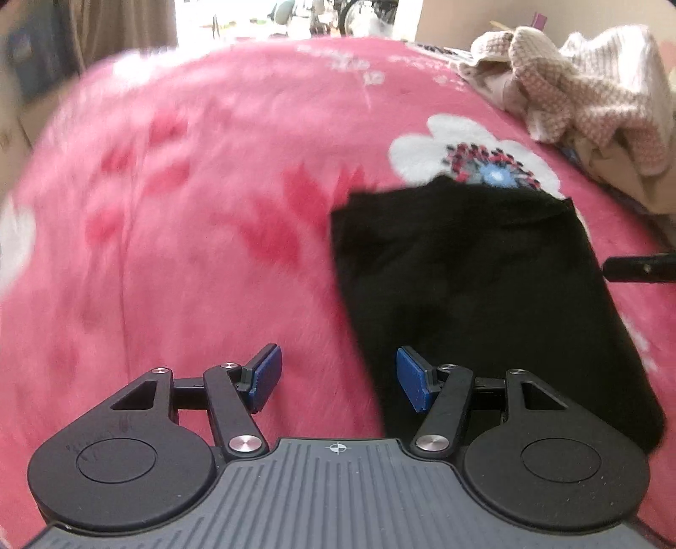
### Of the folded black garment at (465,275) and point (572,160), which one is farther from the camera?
Point (572,160)

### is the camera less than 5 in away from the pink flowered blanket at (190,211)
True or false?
False

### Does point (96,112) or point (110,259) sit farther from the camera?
Point (96,112)

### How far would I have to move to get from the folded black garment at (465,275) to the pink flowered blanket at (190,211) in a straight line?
8.0 in

